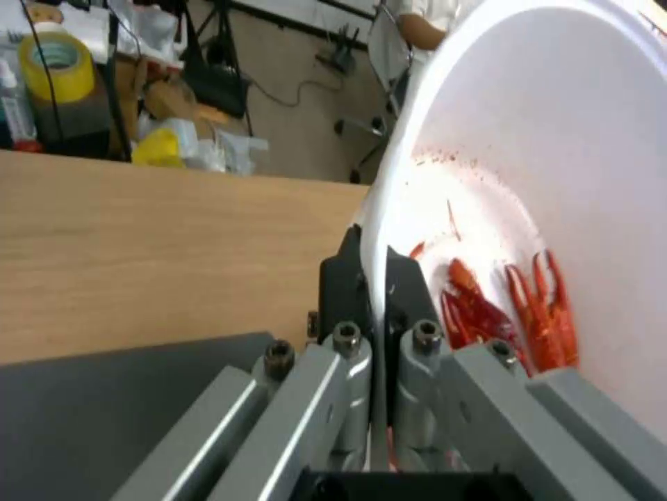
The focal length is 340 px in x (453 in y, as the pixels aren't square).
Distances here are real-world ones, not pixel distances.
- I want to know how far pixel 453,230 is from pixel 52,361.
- 0.454m
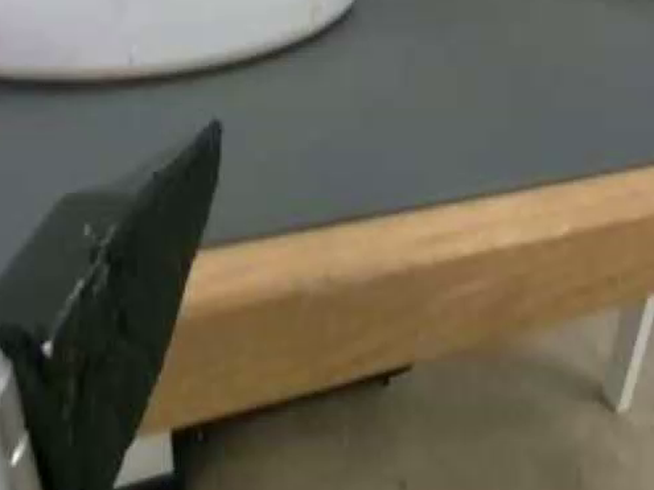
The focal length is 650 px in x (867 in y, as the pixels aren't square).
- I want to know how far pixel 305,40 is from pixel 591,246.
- 0.121m
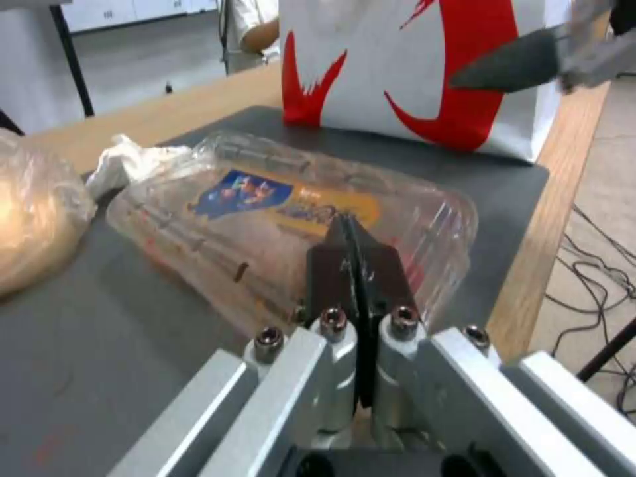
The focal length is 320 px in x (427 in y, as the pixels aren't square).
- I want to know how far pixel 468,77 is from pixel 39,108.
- 2.883m
